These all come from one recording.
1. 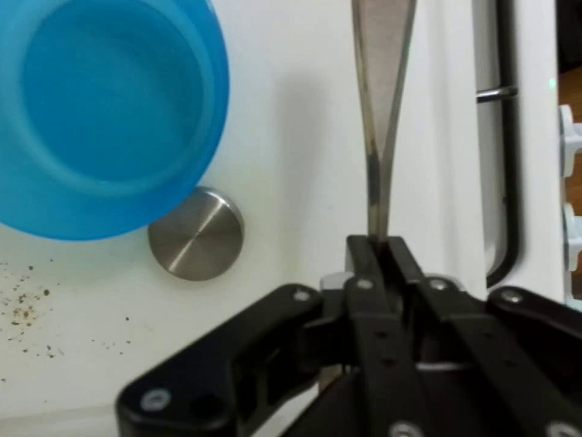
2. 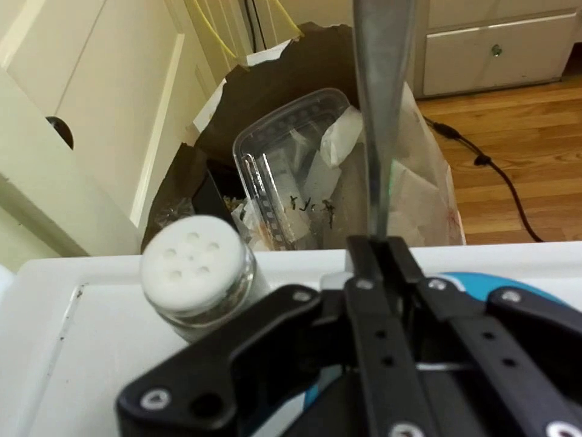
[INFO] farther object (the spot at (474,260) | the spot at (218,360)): spot at (474,260)
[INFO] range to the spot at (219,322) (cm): 16.5
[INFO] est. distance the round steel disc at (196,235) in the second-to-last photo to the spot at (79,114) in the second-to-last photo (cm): 7.9
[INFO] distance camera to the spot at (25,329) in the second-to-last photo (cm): 23.1
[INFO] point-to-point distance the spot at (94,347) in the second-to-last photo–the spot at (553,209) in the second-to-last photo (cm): 27.2
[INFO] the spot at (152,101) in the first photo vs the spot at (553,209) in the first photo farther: spot at (553,209) in the first photo
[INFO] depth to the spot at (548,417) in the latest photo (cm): 7.2
